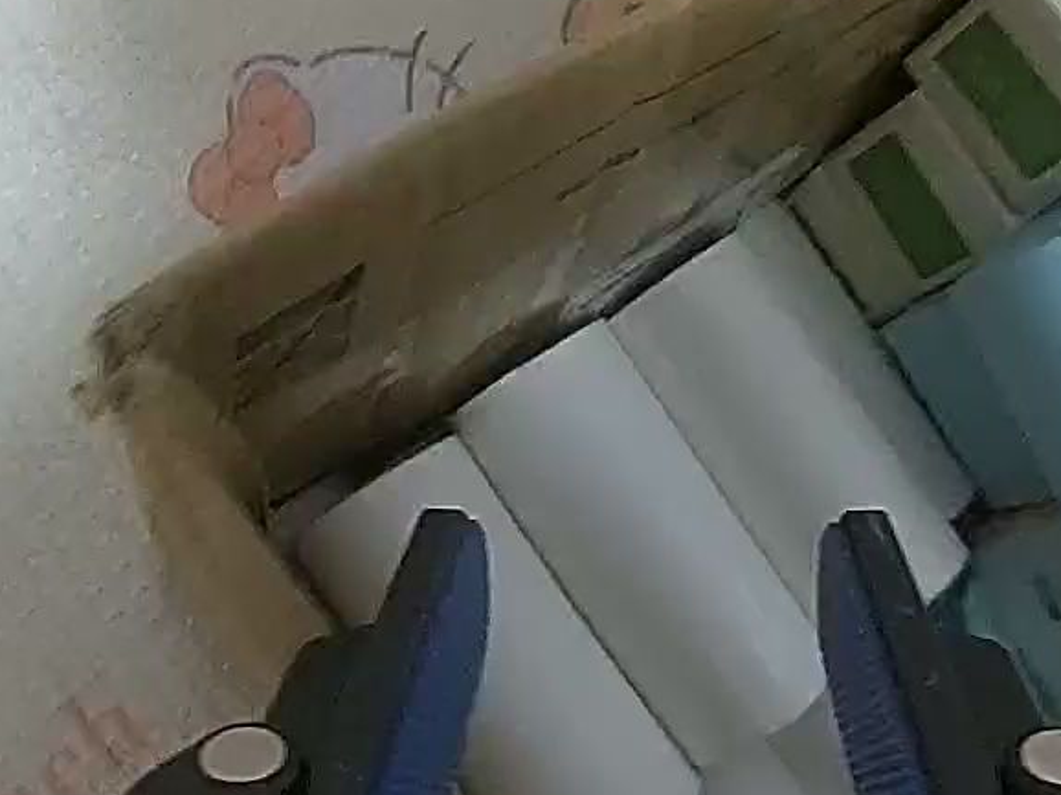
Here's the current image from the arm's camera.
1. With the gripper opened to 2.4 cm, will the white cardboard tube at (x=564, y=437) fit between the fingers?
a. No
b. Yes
a. No
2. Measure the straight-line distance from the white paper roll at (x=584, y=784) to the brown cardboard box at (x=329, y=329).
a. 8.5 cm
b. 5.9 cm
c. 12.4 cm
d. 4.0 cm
c. 12.4 cm
